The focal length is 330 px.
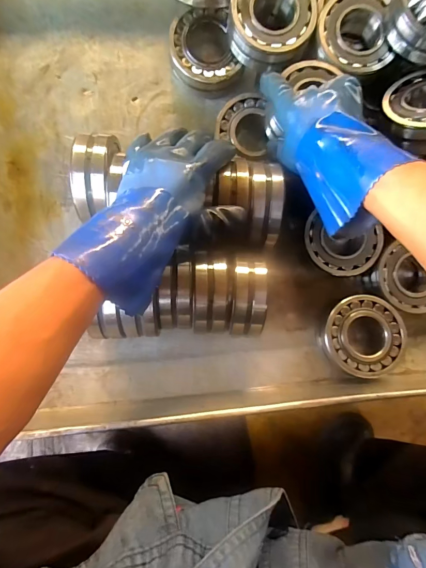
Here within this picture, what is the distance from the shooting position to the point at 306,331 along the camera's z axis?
1.638ft

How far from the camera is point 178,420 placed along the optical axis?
0.383 meters

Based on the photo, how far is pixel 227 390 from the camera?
491mm

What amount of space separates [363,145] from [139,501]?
0.363 metres

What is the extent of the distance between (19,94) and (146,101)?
18.8 centimetres

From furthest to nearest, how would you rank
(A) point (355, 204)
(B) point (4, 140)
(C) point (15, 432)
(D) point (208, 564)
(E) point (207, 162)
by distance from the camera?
(B) point (4, 140) → (E) point (207, 162) → (A) point (355, 204) → (C) point (15, 432) → (D) point (208, 564)

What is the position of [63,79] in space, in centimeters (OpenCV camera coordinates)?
(-22.9, -31.1, 51.0)

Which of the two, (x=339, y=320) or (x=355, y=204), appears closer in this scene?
(x=355, y=204)

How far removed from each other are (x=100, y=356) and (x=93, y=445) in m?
0.232

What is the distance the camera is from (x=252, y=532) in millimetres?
206

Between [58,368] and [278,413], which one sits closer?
[58,368]

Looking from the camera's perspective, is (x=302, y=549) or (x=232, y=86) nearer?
(x=302, y=549)

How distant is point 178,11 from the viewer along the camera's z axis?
0.515 meters

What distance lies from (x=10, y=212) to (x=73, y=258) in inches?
11.52

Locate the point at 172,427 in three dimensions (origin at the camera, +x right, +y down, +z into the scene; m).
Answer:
(-0.077, 0.274, 0.616)

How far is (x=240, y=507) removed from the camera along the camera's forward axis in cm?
25.4

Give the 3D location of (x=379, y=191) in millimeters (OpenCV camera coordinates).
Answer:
(151, -83, 302)

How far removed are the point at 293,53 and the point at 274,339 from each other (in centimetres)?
41.3

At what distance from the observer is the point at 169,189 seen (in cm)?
33.4

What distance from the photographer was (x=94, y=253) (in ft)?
0.942

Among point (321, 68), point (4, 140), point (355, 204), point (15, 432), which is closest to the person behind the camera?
point (15, 432)

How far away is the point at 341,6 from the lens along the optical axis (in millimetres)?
457

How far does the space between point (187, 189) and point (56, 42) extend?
379 mm
